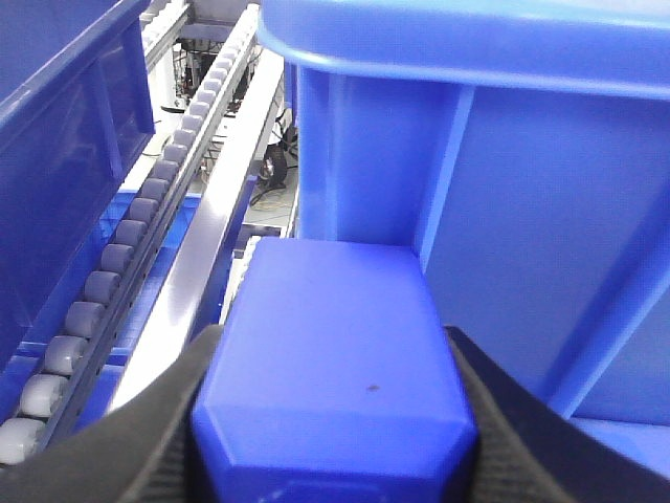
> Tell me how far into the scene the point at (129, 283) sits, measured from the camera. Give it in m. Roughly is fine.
0.48 m
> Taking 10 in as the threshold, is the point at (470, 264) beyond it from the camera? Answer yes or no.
no
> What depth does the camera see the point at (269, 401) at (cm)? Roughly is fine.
9 cm
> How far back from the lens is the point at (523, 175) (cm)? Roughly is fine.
14 cm
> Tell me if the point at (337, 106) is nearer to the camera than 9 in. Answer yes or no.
yes
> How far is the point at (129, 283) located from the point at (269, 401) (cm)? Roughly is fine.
44 cm
